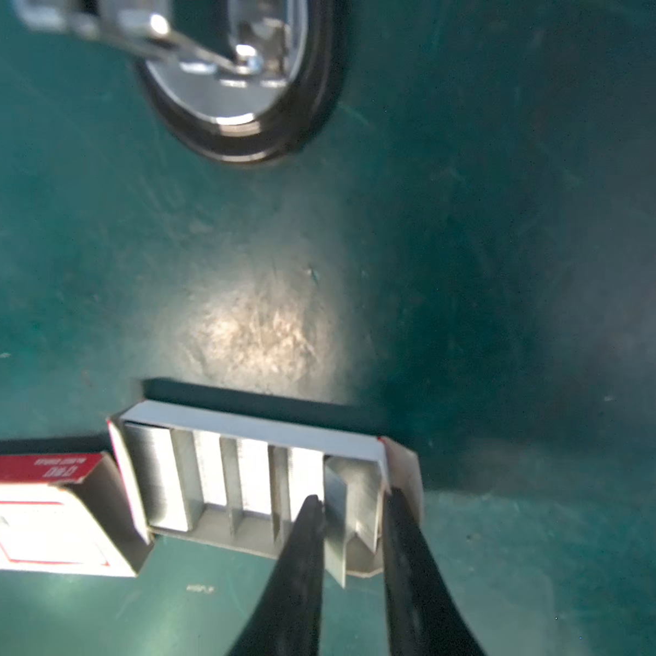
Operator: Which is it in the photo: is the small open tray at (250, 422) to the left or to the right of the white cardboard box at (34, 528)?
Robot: right
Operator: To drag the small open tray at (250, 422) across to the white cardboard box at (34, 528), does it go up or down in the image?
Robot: down
